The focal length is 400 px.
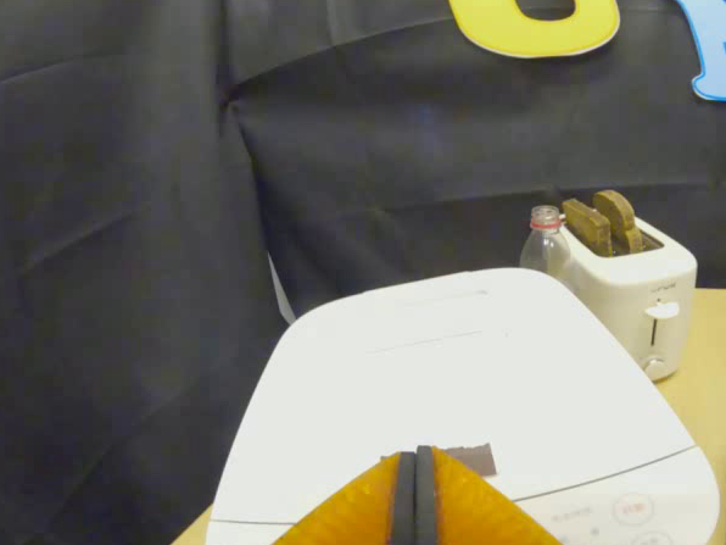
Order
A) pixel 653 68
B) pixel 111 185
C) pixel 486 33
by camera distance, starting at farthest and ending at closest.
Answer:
pixel 111 185
pixel 486 33
pixel 653 68

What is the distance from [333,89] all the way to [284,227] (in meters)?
0.382

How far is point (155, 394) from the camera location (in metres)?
0.684

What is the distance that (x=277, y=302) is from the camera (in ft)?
3.080

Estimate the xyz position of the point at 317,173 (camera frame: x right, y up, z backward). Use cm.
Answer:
(-10.4, 24.6, -83.0)

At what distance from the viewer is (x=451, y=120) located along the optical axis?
0.672 m

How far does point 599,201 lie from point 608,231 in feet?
0.203

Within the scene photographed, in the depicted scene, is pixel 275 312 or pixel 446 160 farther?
pixel 275 312

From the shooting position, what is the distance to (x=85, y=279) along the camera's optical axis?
59.1 centimetres

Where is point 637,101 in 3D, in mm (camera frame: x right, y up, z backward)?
(463, 356, -495)

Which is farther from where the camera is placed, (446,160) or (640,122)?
(446,160)

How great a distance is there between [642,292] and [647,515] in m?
0.303

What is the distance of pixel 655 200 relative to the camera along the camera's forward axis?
554mm

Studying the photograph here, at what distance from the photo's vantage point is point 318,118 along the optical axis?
0.783 m

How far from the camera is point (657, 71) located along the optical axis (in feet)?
1.463

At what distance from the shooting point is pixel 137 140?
0.666m

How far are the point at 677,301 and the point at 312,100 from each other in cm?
79.0

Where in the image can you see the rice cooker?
(475,387)

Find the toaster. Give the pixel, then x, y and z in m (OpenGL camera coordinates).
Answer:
(641,296), at (0.285, -0.025, -0.326)
